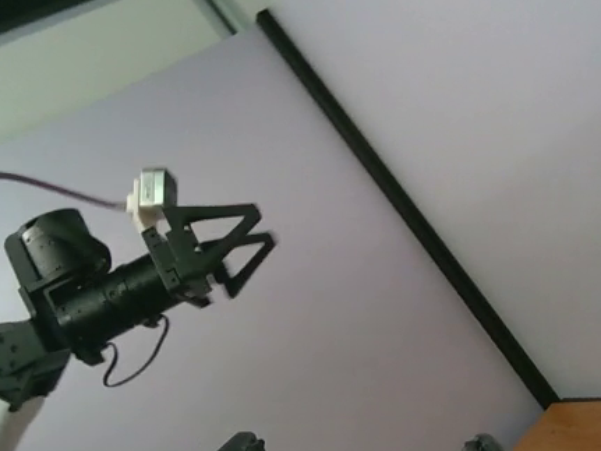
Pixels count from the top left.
### Which object lies further away from the lens, the surface at (368, 334) or the surface at (594, 150)? Return JSON.
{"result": "surface at (368, 334)"}

### Which object lies further away from the lens, the surface at (325, 291) or the surface at (169, 28)? Return JSON.
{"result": "surface at (169, 28)"}

### Which object lies further away from the lens, the surface at (306, 319) or the surface at (221, 4)? Return JSON.
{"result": "surface at (221, 4)"}

### The surface at (571, 3): more than 1 m from the lens or not? Return JSON.
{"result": false}

